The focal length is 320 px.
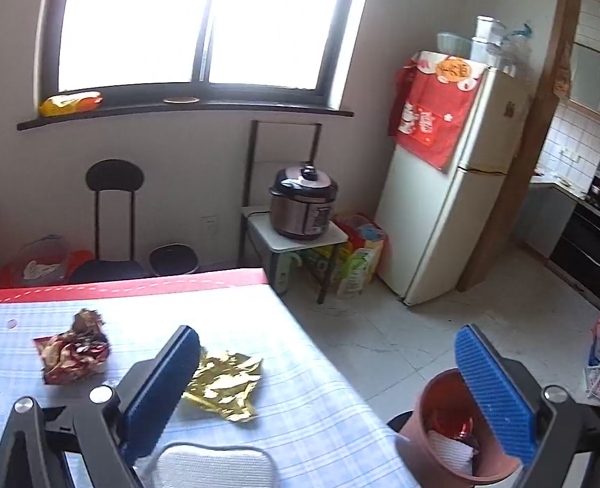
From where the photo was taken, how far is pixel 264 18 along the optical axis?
120.3 centimetres

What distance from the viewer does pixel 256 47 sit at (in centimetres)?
128.1

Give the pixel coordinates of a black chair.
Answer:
(114, 218)

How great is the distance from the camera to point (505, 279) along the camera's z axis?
2157 millimetres

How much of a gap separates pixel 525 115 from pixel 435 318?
1262mm

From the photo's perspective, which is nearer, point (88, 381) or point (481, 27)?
point (88, 381)

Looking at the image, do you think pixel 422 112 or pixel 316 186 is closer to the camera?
pixel 316 186

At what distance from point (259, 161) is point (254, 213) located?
0.247m

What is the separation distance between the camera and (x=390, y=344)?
4.903ft

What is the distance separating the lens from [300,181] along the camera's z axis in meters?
1.263

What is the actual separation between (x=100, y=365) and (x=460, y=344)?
47.4 cm

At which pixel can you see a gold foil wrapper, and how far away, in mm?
(225, 386), 421 mm

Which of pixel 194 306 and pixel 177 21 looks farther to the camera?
pixel 177 21

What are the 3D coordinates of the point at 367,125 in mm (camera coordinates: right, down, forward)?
(361, -651, 1639)

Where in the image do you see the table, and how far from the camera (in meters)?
(328, 467), 0.342 meters

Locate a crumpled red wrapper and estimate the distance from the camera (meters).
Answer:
(73,353), 0.366 meters

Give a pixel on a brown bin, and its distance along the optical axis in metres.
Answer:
(452,469), 0.363 metres

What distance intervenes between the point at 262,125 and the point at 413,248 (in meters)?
0.997

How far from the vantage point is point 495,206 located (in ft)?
5.392

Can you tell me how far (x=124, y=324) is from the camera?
0.493m

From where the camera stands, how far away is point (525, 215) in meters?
2.618

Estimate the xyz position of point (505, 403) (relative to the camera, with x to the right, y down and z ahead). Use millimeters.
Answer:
(57, 46, 68)
